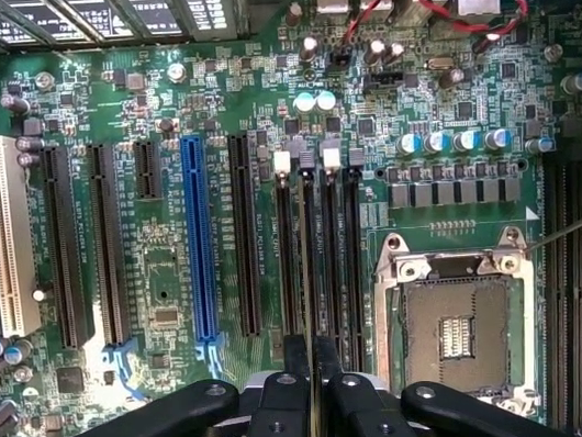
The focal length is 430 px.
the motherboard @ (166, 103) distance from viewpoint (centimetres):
19
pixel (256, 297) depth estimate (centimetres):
20
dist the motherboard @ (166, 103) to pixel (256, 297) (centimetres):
10
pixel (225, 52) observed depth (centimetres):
19
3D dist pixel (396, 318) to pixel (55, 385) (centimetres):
16
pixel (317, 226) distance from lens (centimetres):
20
